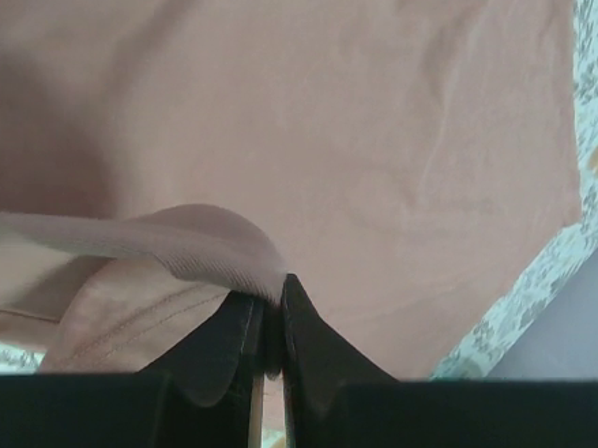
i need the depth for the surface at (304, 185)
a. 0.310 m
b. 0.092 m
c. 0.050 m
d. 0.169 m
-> a
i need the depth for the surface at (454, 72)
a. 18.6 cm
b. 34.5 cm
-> b
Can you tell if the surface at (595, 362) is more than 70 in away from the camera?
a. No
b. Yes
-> a
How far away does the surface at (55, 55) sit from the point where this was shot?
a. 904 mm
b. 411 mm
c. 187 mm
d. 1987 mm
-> c
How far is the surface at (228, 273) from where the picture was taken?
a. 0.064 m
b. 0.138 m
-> b
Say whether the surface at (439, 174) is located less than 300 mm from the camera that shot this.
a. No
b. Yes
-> a
